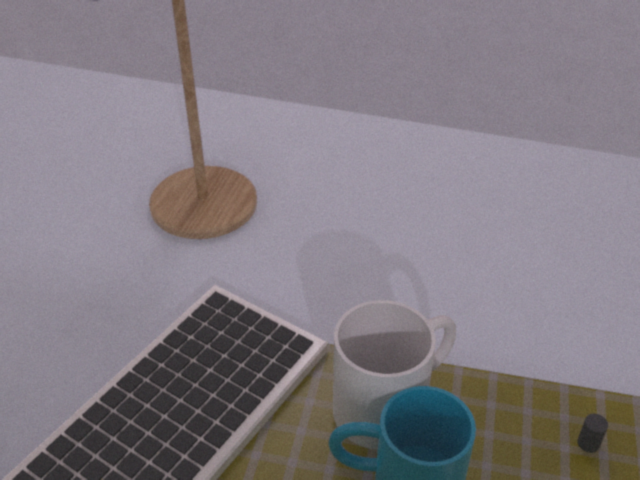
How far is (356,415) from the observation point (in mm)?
607

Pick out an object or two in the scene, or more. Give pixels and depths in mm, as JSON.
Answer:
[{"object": "keyboard", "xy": [183, 399], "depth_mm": 643}, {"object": "mug", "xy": [417, 435], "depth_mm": 616}]

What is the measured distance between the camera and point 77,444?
2.016ft

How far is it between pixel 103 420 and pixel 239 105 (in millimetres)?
499

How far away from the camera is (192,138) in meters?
0.792

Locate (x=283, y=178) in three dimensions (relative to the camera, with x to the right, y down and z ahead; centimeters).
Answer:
(-4.2, -7.0, 89.4)

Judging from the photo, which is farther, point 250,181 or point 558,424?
point 250,181

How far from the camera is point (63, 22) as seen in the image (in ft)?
10.506

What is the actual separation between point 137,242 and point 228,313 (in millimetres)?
158

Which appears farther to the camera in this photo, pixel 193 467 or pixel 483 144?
pixel 483 144

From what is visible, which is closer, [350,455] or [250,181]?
[350,455]

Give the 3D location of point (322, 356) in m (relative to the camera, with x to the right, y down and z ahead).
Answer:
(0.002, 0.103, 0.695)

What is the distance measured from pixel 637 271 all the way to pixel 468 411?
1.034 ft

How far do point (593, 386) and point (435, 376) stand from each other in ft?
0.442

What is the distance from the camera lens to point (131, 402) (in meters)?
0.641

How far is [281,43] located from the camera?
3.067 meters

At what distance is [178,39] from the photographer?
0.720 meters

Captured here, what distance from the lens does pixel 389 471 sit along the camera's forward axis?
558mm
